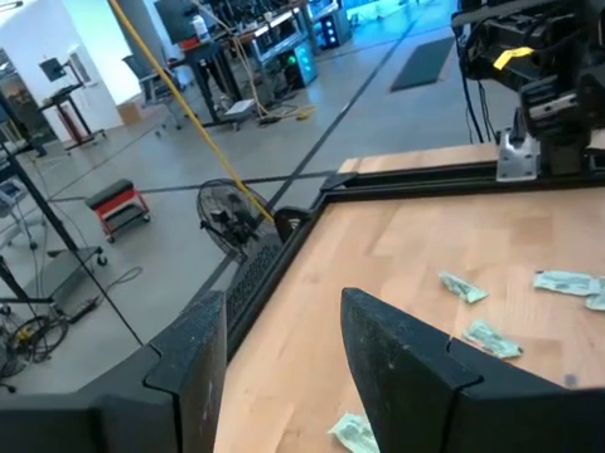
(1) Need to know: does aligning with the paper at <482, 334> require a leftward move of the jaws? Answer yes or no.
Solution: No
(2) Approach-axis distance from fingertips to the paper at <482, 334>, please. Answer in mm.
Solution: The paper at <482, 334> is 270 mm ahead.
